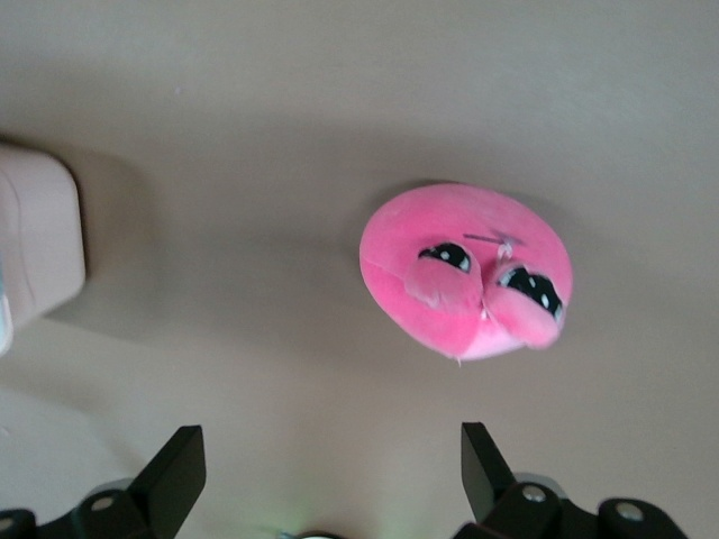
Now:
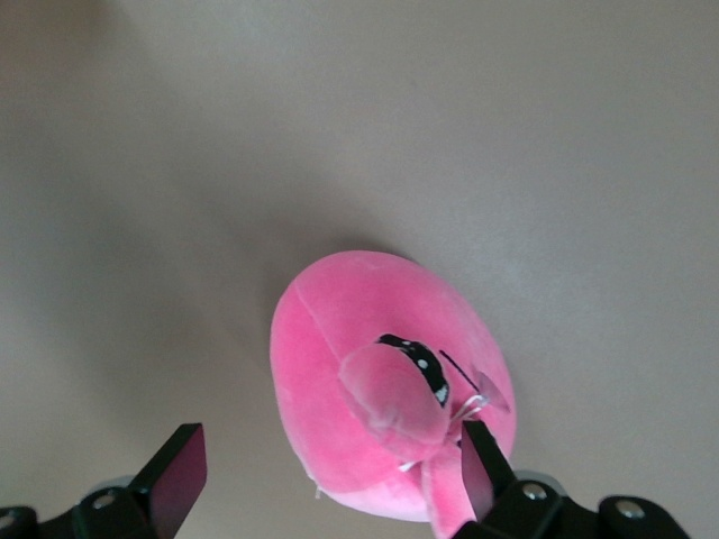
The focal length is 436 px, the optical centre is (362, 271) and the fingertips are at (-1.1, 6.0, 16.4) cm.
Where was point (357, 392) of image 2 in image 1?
[416, 294]
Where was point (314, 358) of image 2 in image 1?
[396, 289]
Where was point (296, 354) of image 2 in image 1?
[386, 293]
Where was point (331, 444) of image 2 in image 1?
[438, 329]
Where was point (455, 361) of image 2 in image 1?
[477, 234]
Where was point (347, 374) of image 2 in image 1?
[405, 288]
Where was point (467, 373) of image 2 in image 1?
[490, 236]
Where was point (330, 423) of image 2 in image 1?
[429, 319]
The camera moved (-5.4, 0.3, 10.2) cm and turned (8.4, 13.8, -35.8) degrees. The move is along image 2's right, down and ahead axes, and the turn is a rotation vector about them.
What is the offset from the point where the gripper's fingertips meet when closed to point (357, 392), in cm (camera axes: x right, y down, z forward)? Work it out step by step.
Same point in image 1: (416, 294)
Lens distortion: small
With the camera's turn undone = (416, 294) rotated by (-8.4, -13.8, 35.8) degrees = (273, 351)
Parallax in x = 273 - 357 = -84 px
Pixels from centre = 273 - 362 = -89 px
Depth = (focal length * move right - pixels from centre * move ahead) / parallax = (436 * (-5.4) - (-89) * 10.2) / (-84) = (-2354.4 - (-907.8)) / (-84) = -1446.6 / (-84) = 17.2 cm
Right of the camera = (x - centre x) * depth / focal length = (357 - 362) * 17.2 / 436 = -0.2 cm
Down from the camera = (y - centre y) * depth / focal length = (392 - 271) * 17.2 / 436 = 4.8 cm
From the fingertips = (right, down, depth) - fingertips = (-0.2, 4.8, 17.2) - (-1.1, 6.0, 16.4) = (0.9, -1.2, 0.8) cm
Would closing now pinch that exact spot? maybe
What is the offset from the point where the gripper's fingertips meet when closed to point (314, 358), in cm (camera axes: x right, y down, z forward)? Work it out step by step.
Same point in image 1: (396, 289)
Lens distortion: small
With the camera's turn undone = (396, 289) rotated by (-8.4, -13.8, 35.8) degrees = (259, 335)
Parallax in x = 259 - 314 = -55 px
Pixels from centre = 259 - 362 = -103 px
Depth = (focal length * move right - pixels from centre * move ahead) / parallax = (436 * (-5.4) - (-103) * 10.2) / (-55) = (-2354.4 - (-1050.6)) / (-55) = -1303.8 / (-55) = 23.7 cm
Right of the camera = (x - centre x) * depth / focal length = (314 - 362) * 23.7 / 436 = -2.6 cm
Down from the camera = (y - centre y) * depth / focal length = (358 - 271) * 23.7 / 436 = 4.7 cm
From the fingertips = (right, down, depth) - fingertips = (-2.6, 4.7, 23.7) - (-1.1, 6.0, 16.4) = (-1.5, -1.3, 7.3) cm
Would closing now pinch that exact spot? no
